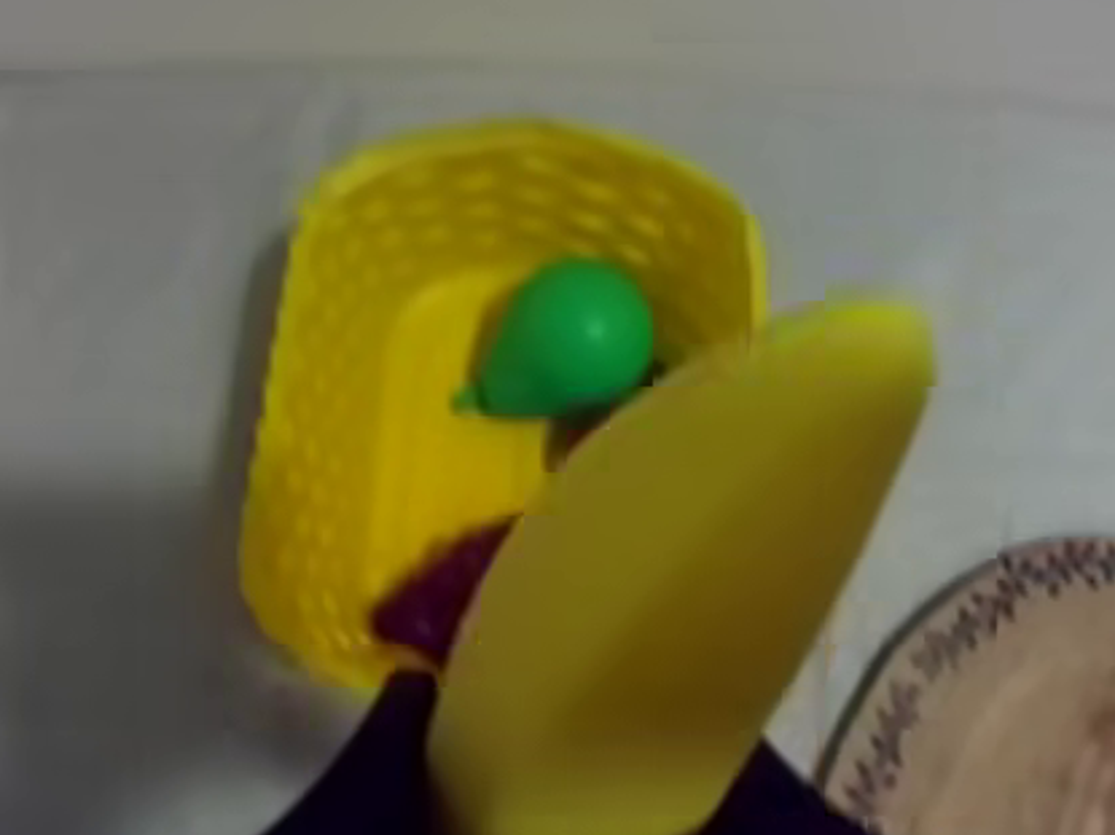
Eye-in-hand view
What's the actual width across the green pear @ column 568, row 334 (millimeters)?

77 mm.

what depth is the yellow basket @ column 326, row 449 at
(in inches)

18.1 in.

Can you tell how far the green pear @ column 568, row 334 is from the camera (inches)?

18.2 in.

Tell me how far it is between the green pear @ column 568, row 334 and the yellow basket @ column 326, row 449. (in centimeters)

11.9 cm.

